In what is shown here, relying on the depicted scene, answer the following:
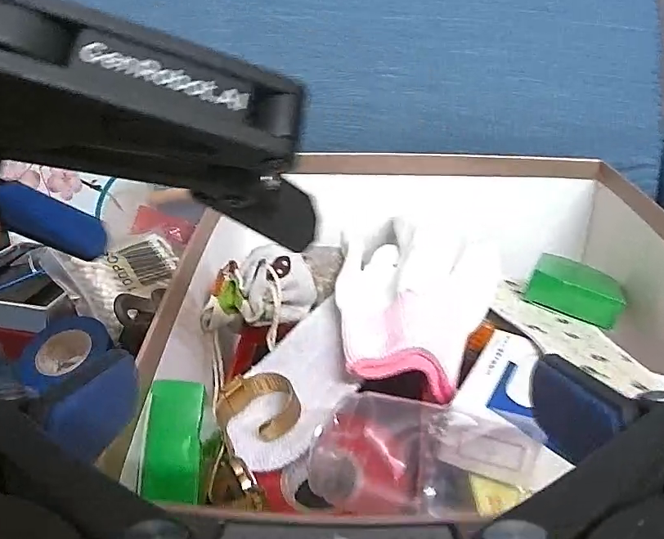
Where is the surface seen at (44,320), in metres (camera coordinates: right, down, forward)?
(-0.173, 0.033, 0.339)

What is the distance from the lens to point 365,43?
423 millimetres

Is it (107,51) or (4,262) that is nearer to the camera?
(107,51)

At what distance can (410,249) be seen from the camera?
0.358m

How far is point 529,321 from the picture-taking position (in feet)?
1.024

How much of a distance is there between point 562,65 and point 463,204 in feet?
0.444

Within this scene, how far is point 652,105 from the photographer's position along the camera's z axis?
0.419 meters

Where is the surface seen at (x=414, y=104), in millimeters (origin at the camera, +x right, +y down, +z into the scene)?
(60, -120, 429)

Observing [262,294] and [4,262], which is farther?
[4,262]

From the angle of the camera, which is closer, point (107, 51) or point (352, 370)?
point (107, 51)

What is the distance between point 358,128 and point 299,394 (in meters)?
0.223

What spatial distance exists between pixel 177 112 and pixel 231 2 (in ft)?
1.163

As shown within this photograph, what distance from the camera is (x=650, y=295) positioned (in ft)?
1.089

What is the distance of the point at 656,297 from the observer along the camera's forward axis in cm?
32.5

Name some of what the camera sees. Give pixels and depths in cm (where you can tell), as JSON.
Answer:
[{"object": "blue tape roll", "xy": [67, 352]}, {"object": "open cardboard box", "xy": [607, 204], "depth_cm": 39.4}, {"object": "green tape roll", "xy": [173, 442]}, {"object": "green box", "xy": [578, 290], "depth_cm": 33.8}]

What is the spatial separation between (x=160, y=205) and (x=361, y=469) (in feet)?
0.889

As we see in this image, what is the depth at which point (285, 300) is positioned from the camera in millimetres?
319

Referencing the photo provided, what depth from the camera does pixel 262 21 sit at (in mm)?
422
